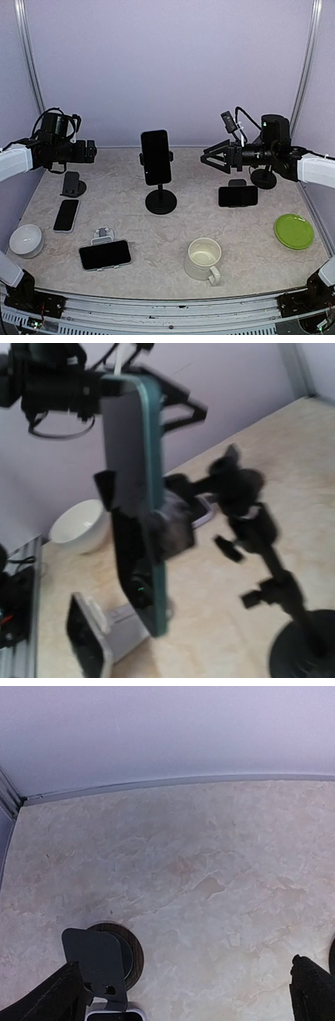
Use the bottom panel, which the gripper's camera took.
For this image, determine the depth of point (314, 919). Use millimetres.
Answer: Roughly 294 mm from the viewpoint.
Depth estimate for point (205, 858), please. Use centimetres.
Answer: Close to 34.9 cm.
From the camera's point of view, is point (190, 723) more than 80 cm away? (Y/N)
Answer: N
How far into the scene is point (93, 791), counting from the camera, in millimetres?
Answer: Roughly 439 mm.
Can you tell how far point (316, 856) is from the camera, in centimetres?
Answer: Close to 34.0 cm.
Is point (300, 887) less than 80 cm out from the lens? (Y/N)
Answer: Y
